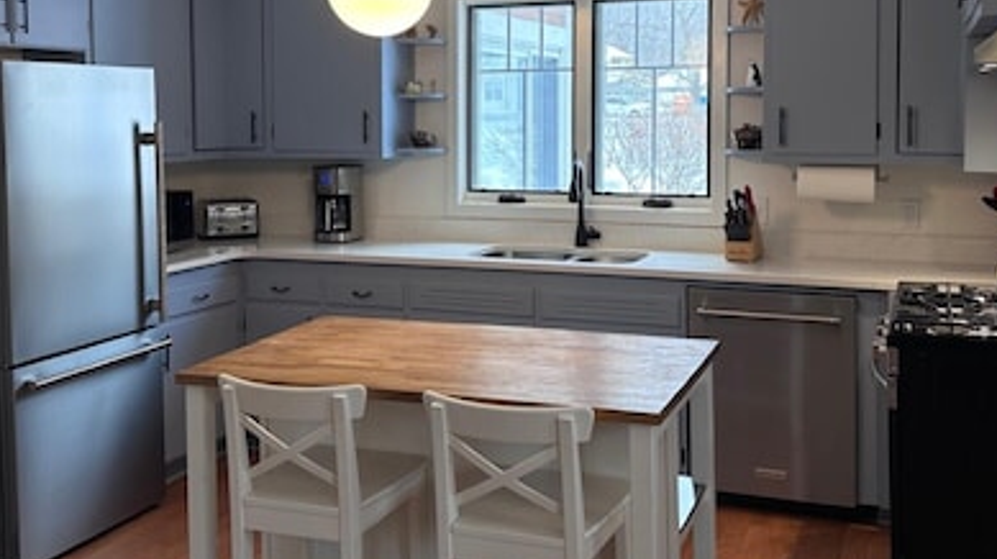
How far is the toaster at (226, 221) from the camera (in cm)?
499.2
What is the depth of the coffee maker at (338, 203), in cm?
504.3
